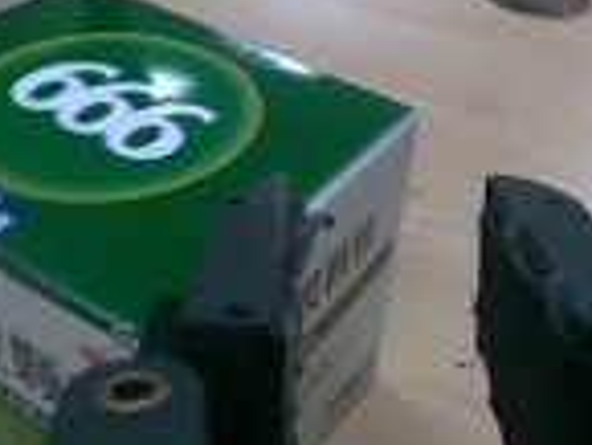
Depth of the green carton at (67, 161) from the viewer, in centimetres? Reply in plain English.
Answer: The green carton at (67, 161) is at a depth of 14.4 cm.
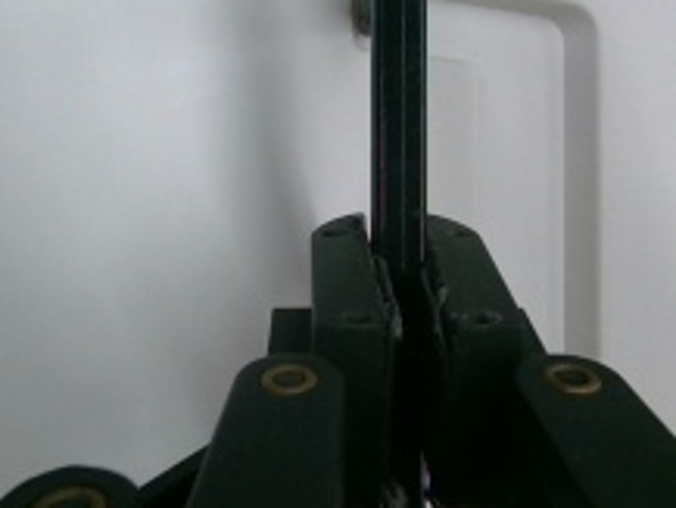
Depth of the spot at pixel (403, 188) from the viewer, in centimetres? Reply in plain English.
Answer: The spot at pixel (403, 188) is at a depth of 8.8 cm.
